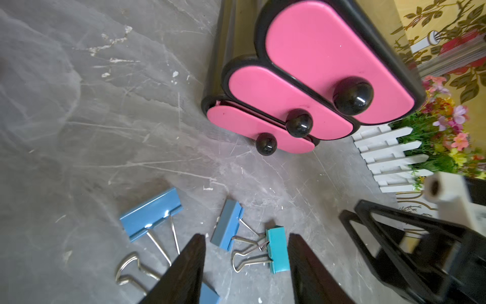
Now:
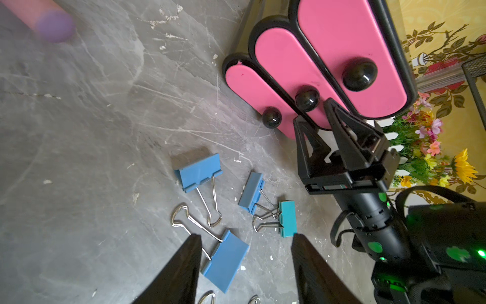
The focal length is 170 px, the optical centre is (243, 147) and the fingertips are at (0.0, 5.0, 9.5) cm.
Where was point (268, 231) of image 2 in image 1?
[254, 267]
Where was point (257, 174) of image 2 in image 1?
[233, 202]
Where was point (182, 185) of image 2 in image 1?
[126, 233]
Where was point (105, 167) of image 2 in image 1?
[25, 226]
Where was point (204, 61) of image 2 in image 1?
[160, 82]
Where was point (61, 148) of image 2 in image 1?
out of view
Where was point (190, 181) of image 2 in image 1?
[137, 226]
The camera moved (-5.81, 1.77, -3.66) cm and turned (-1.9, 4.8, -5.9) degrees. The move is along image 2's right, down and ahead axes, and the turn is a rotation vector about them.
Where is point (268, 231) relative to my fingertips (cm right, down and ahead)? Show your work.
Match in image 1: (254, 267)
Lens distortion: small
Corrected for the turn = (254, 267) rotated by (1.9, -4.8, 5.9) degrees = (228, 259)
Parallax in x = 228 - 268 = -40 px
Pixels from centre = 228 - 243 = -15 px
Depth = (focal length * move right - pixels from centre * move ahead) / parallax = (170 * (-5.81) - (-15) * (-3.66)) / (-40) = (-987.7 - 54.9) / (-40) = -1042.6 / (-40) = 26.1 cm
Right of the camera: about 3.8 cm
Down from the camera: about 12.0 cm
From the fingertips = (right, down, depth) - fingertips = (3.8, 12.0, 26.1) - (0.0, 5.0, 9.5) = (3.8, 7.0, 16.6) cm
Between the fingers? no
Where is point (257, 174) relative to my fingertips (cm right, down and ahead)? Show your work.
Match in image 1: (233, 202)
Lens distortion: small
Corrected for the turn = (233, 202) rotated by (1.9, -4.8, 5.9) degrees = (213, 194)
Parallax in x = 213 - 257 = -44 px
Pixels from centre = 213 - 243 = -30 px
Depth = (focal length * move right - pixels from centre * move ahead) / parallax = (170 * (-5.81) - (-30) * (-3.66)) / (-44) = (-987.7 - 109.8) / (-44) = -1097.5 / (-44) = 24.9 cm
Right of the camera: about 2.0 cm
Down from the camera: about 3.6 cm
From the fingertips = (right, down, depth) - fingertips = (2.0, 3.6, 24.9) - (0.0, 5.0, 9.5) = (2.0, -1.4, 15.4) cm
Between the fingers? no
